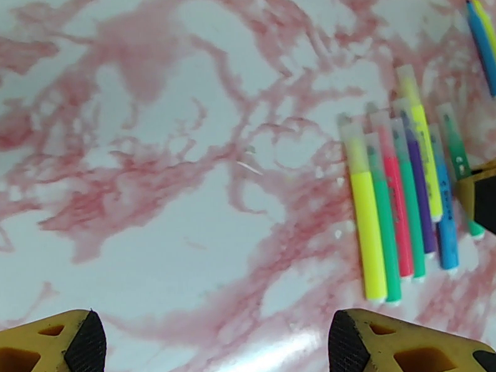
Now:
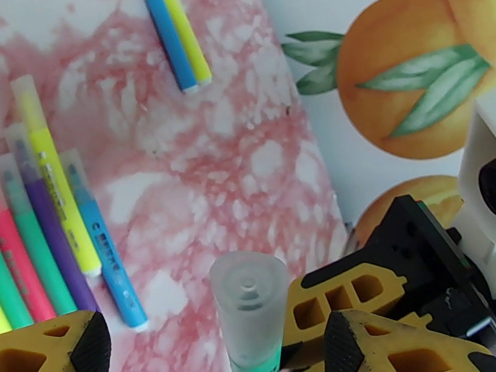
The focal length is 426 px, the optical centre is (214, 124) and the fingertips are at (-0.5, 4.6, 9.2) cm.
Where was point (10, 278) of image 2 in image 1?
[389, 208]
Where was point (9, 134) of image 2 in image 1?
[396, 105]
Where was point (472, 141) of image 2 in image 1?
out of view
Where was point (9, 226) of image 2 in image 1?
[395, 169]
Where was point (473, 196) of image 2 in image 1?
out of view
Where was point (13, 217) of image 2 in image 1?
[398, 164]
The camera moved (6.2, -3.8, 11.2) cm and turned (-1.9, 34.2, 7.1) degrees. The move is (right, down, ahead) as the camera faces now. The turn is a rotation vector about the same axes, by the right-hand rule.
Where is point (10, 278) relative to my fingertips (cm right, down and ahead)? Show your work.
Match in image 1: (389, 208)
Lens distortion: too large to triangulate
Estimated depth ≈ 19.7 cm
Right of the camera ≈ -11.0 cm
Down from the camera ≈ 8.3 cm
From the fingertips = (right, down, depth) − fingertips = (-11.0, 8.3, 19.7) − (-0.5, 4.6, 9.2) = (-10.5, 3.7, 10.5) cm
Between the fingers? no
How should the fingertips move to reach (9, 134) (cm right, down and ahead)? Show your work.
Match in image 1: (396, 105)
Lens distortion: too large to triangulate
Estimated depth ≈ 22.9 cm
Right of the camera ≈ -12.1 cm
Down from the camera ≈ 0.6 cm
From the fingertips = (right, down, depth) − fingertips = (-12.1, 0.6, 22.9) − (-0.5, 4.6, 9.2) = (-11.6, -4.0, 13.7) cm
Between the fingers? no
